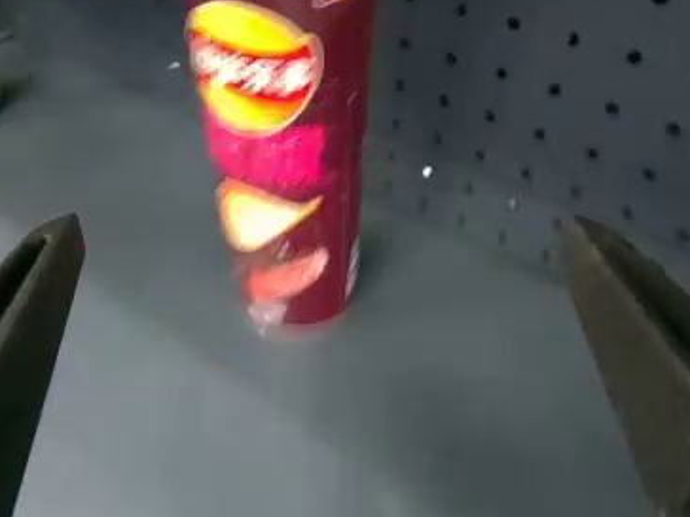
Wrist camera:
Q1. Using depth, how far is pixel (364, 396) from pixel (594, 182)?
[1] 6 inches
[2] 3 inches
[3] 1 inch
A1. [1] 6 inches

Q2. Can you estimate how far pixel (664, 468) is from pixel (311, 347)?
[1] 9 inches
[2] 2 inches
[3] 3 inches
[4] 6 inches
A2. [1] 9 inches

Q3. is the camera less than 5 inches away from pixel (400, 389)
[1] Yes
[2] No
A3. [2] No

Q4. how far pixel (400, 389) from pixel (296, 434)
[1] 1 inch
[2] 2 inches
A4. [2] 2 inches

Q5. I'd like the distance from the camera to pixel (143, 315).
[1] 13 inches
[2] 6 inches
A5. [1] 13 inches

Q6. Find which of pixel (594, 182) and pixel (664, 468) lies farther from the camera.
[1] pixel (664, 468)
[2] pixel (594, 182)
A6. [2] pixel (594, 182)

Q7. Quick one: depth of pixel (364, 396)?
[1] 24 inches
[2] 95 inches
[3] 48 inches
[4] 12 inches
A7. [4] 12 inches

Q8. is pixel (311, 347) further away than 9 inches from cam
[1] No
[2] Yes
A8. [2] Yes

